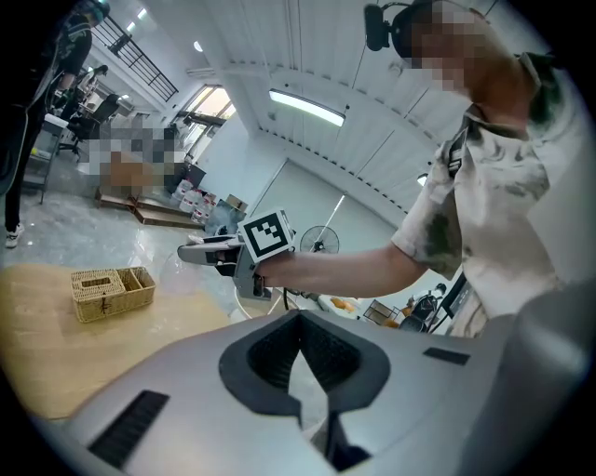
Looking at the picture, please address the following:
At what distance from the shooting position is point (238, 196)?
351.4cm

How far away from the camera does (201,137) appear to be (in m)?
3.780

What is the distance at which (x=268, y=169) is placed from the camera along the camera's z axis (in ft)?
11.368

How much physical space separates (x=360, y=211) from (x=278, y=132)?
9.791 ft

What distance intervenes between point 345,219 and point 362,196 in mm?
749

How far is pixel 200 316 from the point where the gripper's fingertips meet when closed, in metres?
0.704

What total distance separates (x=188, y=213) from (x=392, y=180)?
434.8cm

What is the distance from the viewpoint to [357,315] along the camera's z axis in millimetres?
2927

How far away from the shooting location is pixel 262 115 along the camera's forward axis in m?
2.676

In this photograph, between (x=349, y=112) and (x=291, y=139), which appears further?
(x=291, y=139)

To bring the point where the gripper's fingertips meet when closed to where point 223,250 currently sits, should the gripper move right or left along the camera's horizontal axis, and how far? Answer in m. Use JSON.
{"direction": "left", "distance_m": 0.131}

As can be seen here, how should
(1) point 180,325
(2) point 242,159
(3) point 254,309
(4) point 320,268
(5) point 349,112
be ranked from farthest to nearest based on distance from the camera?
(2) point 242,159 > (5) point 349,112 > (3) point 254,309 > (1) point 180,325 > (4) point 320,268

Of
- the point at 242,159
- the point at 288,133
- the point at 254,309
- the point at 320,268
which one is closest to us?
the point at 320,268

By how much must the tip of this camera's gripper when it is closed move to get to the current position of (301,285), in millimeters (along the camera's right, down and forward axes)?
(-2, 37, 149)

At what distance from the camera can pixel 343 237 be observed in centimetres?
351.4

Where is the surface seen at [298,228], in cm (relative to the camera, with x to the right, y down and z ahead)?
(0.7, -26.7, 354.3)

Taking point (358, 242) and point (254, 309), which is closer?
point (254, 309)

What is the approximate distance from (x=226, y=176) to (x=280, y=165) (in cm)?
153.5

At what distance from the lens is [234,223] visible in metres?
3.030

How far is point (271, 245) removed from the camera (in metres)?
0.215

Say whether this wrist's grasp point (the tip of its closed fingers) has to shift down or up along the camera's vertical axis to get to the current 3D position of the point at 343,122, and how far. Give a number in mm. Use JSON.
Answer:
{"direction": "up", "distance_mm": 1641}

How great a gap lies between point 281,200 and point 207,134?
154.19 inches

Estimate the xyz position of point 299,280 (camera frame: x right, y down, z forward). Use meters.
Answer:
(0.002, 0.078, 0.255)

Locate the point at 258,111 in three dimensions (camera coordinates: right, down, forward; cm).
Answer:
(-92.5, -298.5, 253.8)

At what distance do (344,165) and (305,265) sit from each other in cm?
350.0

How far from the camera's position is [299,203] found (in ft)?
11.626

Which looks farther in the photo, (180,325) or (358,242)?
(358,242)
